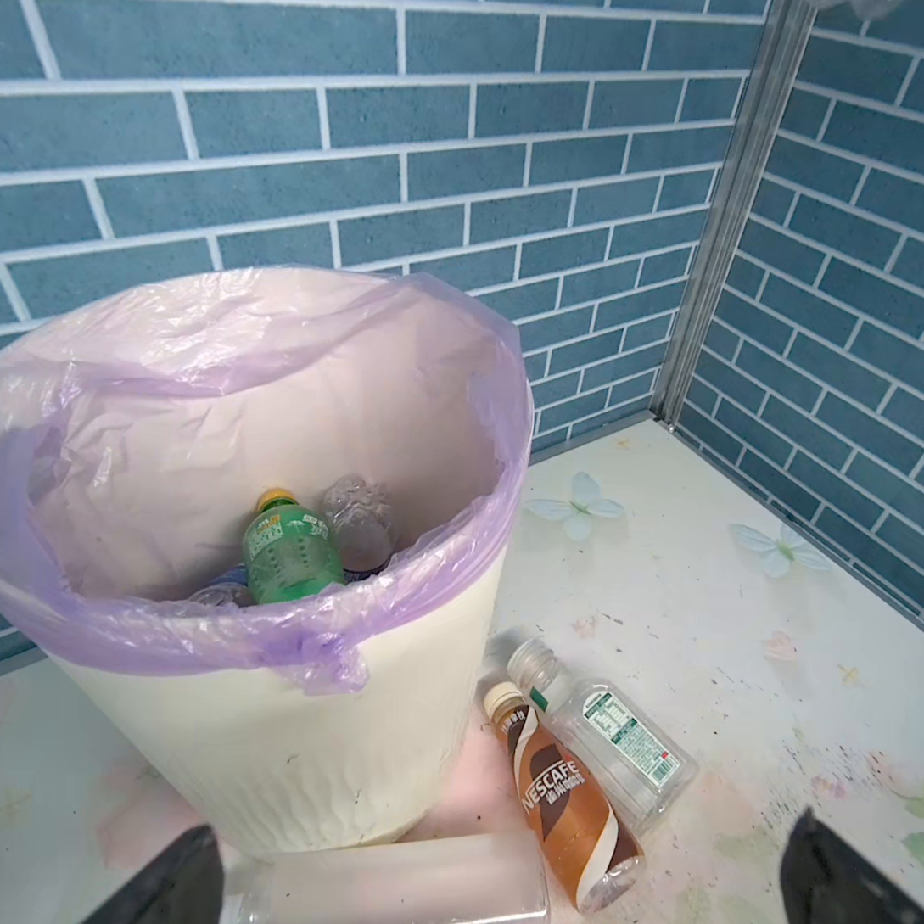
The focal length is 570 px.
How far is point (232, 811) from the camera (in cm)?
31.9
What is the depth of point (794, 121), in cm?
61.3
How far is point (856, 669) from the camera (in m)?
0.57
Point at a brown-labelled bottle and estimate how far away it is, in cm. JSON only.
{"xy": [590, 848], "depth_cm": 37.5}
